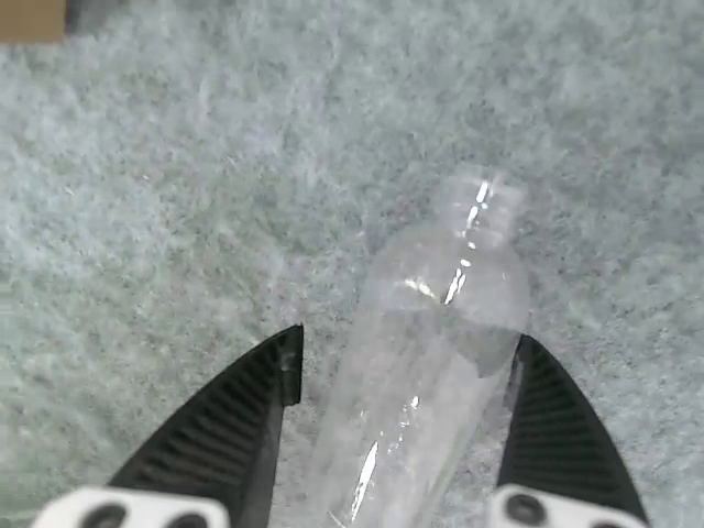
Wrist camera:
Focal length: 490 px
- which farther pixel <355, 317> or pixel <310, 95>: pixel <355, 317>
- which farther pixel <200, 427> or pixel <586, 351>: pixel <586, 351>
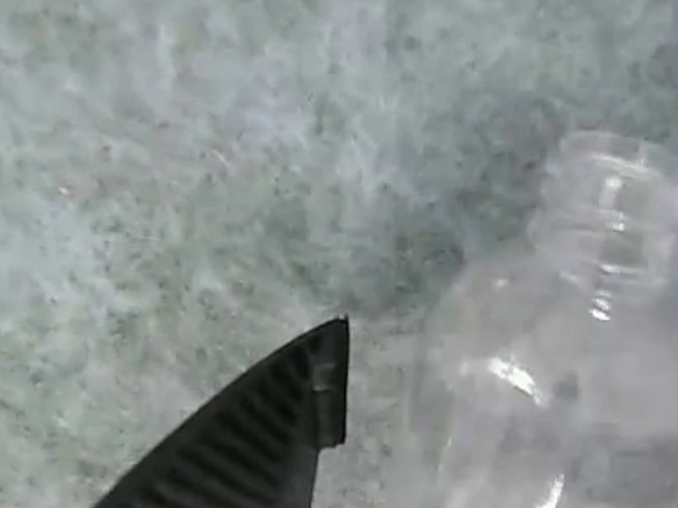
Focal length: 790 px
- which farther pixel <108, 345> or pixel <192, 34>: pixel <108, 345>
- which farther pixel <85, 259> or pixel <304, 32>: pixel <85, 259>
